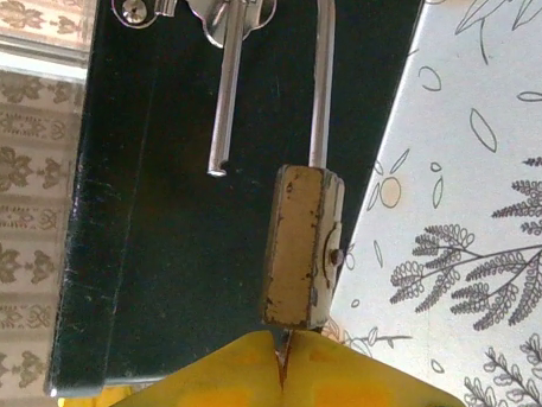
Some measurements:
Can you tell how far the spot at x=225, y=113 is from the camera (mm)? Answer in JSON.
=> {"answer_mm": 96}
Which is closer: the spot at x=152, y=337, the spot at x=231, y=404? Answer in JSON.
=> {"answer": "spot at x=231, y=404"}
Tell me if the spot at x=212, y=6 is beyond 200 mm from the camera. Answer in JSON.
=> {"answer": false}
